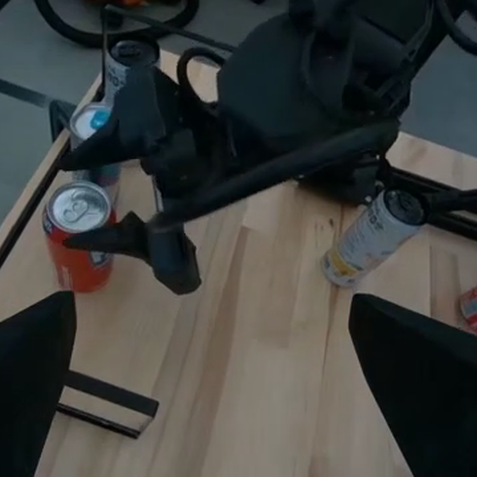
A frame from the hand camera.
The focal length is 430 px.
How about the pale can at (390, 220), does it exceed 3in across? nope
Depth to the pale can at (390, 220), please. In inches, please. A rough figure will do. 18in
